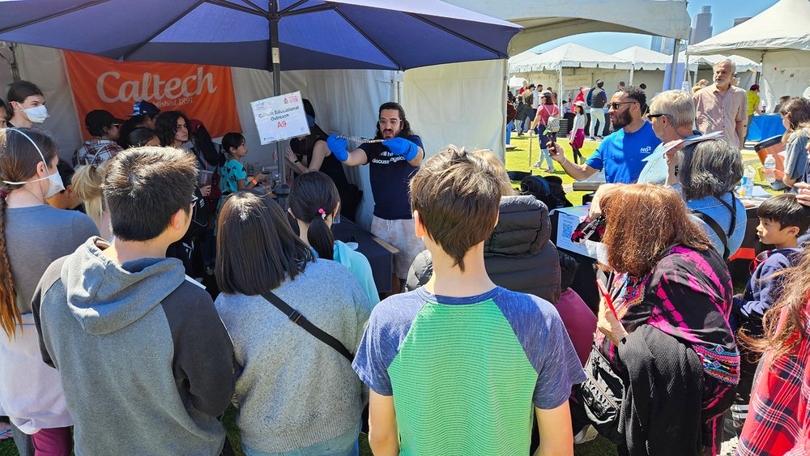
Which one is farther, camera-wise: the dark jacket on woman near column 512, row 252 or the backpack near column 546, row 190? The backpack.
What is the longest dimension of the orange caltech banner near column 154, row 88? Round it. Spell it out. One hundred thirty-five centimetres.
